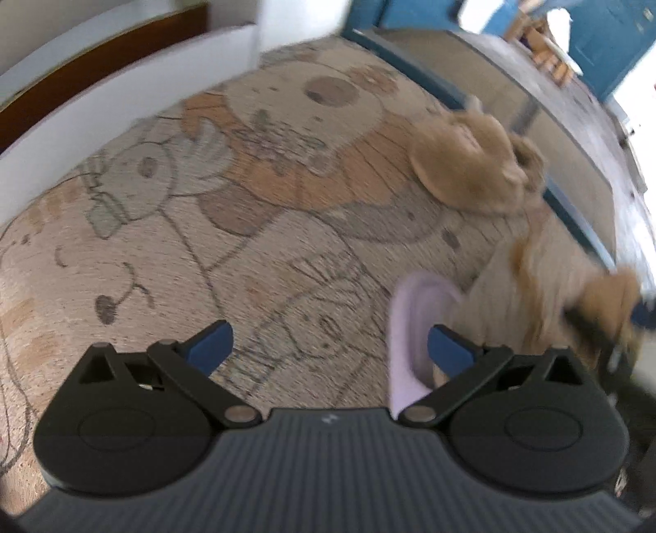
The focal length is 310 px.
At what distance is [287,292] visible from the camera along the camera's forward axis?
0.866ft

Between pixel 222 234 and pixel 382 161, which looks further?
pixel 382 161

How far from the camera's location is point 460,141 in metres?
0.30

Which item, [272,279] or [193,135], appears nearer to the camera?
[272,279]

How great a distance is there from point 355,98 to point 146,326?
15.42 inches

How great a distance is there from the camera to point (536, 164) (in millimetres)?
329

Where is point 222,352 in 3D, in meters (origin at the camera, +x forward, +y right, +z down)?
(0.116, -0.045, 0.041)

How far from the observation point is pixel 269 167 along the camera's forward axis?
31.4 centimetres

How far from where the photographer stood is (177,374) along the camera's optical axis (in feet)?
0.23

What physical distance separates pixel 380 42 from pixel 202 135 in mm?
401

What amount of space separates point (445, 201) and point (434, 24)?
64.8cm

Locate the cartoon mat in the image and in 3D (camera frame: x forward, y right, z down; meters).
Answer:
[205,213], at (0.275, -0.120, -0.039)

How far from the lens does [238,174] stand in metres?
0.30

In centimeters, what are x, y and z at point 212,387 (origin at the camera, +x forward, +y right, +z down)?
(6.7, -2.9, 3.3)

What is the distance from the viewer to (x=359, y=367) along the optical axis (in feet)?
0.82

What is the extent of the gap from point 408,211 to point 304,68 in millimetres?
283

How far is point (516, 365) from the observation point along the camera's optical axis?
74 mm

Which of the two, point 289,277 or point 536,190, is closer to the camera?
point 289,277
